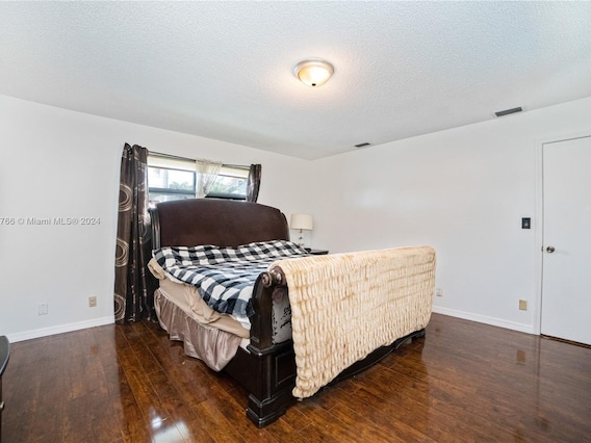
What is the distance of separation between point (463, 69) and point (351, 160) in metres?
2.63

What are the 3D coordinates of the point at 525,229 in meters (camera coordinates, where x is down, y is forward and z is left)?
(0.08, 3.02, -2.53)

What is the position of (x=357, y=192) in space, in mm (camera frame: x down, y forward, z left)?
(-478, 4640, -1036)

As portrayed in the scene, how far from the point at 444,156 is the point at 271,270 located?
3.12 metres

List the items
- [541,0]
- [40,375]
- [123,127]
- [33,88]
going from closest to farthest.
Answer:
[541,0] < [40,375] < [33,88] < [123,127]

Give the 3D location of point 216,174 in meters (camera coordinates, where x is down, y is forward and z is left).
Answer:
(-0.69, 4.10, 1.14)

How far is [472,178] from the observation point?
3405 millimetres

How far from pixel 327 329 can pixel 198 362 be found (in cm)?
129

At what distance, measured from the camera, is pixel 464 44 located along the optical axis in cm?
185

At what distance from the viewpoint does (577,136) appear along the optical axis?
2721mm

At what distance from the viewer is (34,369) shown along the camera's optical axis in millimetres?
2233

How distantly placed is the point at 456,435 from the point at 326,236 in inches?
147

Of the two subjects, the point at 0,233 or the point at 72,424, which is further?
the point at 0,233

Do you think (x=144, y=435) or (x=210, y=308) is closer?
(x=144, y=435)

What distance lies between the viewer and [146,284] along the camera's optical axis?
337 centimetres

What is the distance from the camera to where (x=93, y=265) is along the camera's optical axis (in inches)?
126

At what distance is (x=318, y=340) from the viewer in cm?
174

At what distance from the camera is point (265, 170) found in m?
4.75

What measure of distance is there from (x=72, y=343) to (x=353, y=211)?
3.93m

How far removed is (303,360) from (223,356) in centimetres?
70

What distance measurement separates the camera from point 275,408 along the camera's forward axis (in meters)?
1.69

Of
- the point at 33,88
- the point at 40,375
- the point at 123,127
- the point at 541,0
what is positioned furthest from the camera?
the point at 123,127

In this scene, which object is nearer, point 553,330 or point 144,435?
point 144,435
